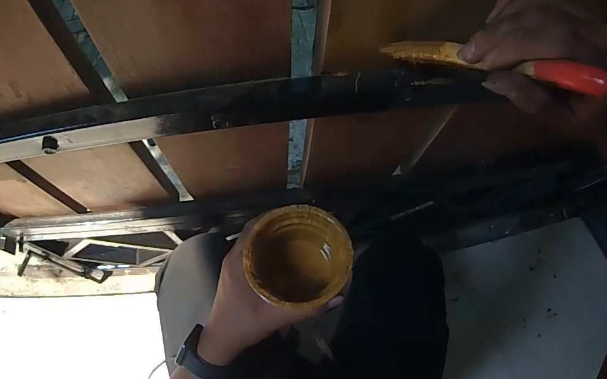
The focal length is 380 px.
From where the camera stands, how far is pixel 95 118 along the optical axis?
0.909 ft

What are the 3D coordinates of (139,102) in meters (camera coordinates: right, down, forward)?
(-0.132, -0.071, 0.280)

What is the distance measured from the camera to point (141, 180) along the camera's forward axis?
1.411ft

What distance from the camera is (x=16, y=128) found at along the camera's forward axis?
26.3cm

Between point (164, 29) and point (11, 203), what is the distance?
411 mm

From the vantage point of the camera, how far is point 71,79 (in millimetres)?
241

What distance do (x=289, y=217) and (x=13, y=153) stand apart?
0.271m

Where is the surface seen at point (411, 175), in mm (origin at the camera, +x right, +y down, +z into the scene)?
(166, -21, 562)

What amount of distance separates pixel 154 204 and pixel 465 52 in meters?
0.472

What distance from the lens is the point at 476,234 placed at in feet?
3.136

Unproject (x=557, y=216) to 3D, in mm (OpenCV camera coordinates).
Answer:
(808, 96, 995)

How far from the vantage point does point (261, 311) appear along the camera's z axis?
0.317m

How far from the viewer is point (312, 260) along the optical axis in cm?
36.2

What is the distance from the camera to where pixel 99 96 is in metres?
0.284

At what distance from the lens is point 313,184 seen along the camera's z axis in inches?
20.98
